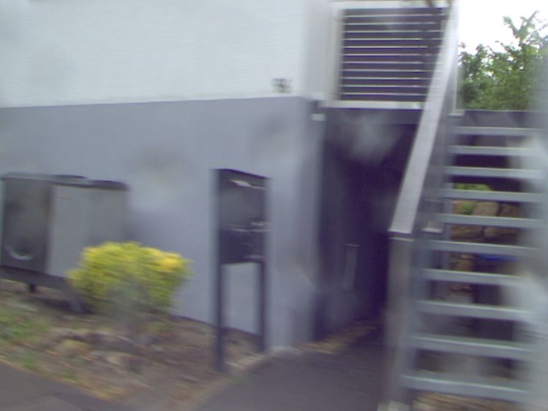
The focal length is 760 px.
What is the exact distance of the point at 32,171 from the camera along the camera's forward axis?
8338 mm

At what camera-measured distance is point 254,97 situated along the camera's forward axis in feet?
21.9

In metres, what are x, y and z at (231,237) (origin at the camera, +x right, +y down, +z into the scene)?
(-0.29, 0.22, 5.51)

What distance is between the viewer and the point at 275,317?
21.0ft

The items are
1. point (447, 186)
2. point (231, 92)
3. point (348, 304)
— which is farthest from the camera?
point (348, 304)

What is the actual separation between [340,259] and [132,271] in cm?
328

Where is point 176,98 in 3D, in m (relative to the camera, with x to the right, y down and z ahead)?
(-0.90, -0.96, 7.23)

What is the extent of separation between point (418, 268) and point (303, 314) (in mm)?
1931

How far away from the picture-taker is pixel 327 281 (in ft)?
22.7

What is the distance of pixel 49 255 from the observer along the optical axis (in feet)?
22.4

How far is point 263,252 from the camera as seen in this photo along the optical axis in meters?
6.29

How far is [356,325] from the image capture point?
333 inches

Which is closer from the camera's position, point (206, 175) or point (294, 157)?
point (294, 157)

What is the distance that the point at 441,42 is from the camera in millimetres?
6753

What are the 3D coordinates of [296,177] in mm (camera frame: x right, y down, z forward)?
(202, -224, 6395)

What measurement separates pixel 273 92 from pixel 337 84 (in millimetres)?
1044

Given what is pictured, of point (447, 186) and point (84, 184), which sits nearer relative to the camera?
point (447, 186)

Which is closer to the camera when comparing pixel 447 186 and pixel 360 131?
pixel 447 186

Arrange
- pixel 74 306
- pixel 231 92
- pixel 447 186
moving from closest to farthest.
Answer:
pixel 447 186 < pixel 231 92 < pixel 74 306

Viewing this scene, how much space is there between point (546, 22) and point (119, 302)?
125 inches

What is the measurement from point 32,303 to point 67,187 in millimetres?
1307

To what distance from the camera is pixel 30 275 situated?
7070mm

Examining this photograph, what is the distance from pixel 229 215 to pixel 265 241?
3.32 ft
